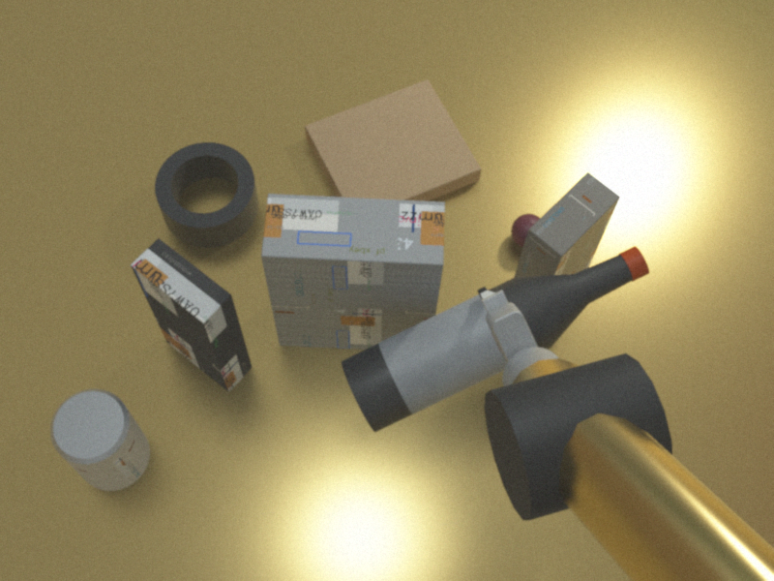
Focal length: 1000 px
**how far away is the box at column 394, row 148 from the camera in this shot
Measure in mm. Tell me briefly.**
1182 mm or so.

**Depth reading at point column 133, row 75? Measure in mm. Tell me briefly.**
That's 1253 mm.

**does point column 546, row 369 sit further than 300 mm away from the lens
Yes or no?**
Yes.

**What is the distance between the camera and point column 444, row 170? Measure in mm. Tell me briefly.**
Maybe 1171 mm.

